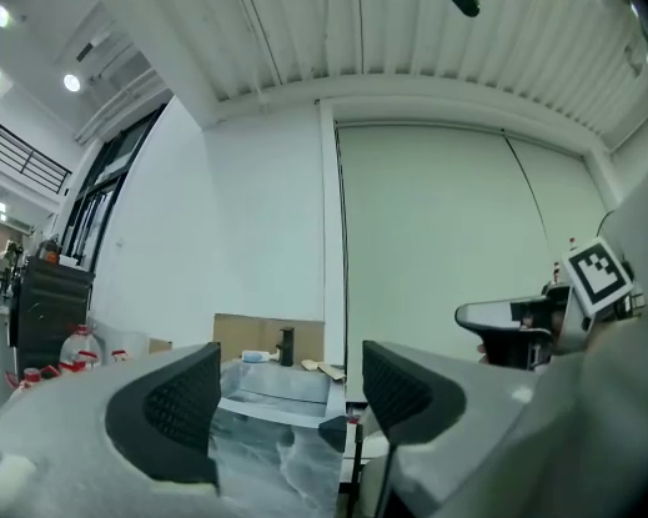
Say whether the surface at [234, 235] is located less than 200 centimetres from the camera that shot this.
yes
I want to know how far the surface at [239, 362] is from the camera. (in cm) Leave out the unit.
72.2
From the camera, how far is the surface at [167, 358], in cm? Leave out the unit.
5.5
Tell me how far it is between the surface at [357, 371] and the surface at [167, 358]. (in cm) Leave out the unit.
117.4
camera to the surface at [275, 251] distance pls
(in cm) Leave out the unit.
103.1
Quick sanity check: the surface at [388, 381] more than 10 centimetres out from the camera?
no
